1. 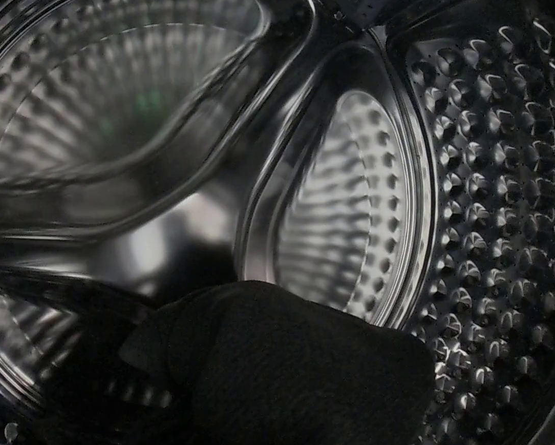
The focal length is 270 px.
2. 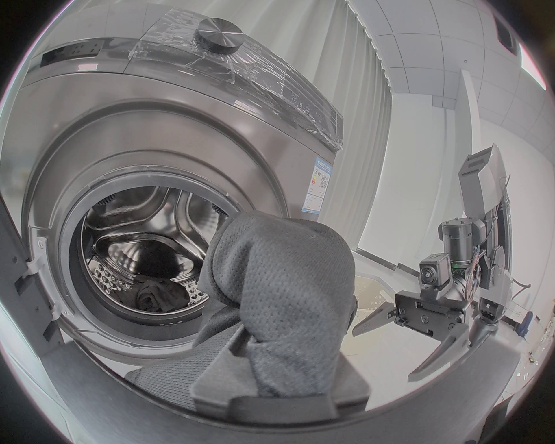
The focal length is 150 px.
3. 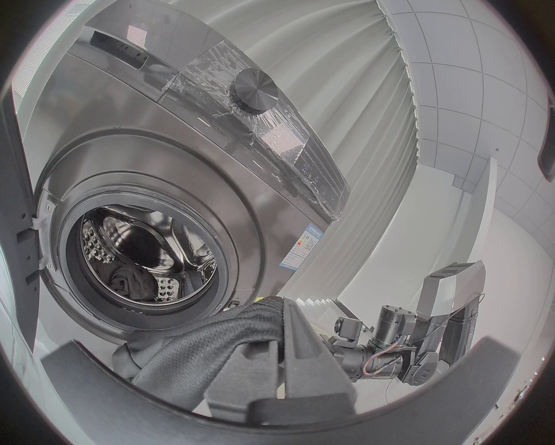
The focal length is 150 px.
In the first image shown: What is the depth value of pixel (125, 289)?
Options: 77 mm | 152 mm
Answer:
152 mm
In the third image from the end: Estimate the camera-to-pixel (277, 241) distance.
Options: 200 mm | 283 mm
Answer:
200 mm
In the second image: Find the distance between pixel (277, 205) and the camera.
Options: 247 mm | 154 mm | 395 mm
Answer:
247 mm
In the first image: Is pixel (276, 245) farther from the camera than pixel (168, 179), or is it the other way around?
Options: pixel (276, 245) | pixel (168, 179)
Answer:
pixel (276, 245)
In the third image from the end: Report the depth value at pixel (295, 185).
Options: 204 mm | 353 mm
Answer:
204 mm
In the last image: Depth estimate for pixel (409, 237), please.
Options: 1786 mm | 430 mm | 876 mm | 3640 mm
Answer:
1786 mm
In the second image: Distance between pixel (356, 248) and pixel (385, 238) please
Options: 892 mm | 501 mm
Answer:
501 mm
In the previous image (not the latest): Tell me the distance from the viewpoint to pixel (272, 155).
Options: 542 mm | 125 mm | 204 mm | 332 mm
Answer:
204 mm
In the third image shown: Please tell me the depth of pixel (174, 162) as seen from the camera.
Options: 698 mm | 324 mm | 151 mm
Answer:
151 mm
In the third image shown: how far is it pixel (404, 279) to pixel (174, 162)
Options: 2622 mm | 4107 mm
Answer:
2622 mm
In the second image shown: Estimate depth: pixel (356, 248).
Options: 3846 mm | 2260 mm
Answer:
2260 mm
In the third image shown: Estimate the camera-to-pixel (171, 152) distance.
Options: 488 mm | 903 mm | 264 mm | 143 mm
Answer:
143 mm
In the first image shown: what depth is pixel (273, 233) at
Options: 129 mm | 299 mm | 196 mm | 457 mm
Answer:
196 mm
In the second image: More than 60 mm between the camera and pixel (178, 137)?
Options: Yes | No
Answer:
Yes
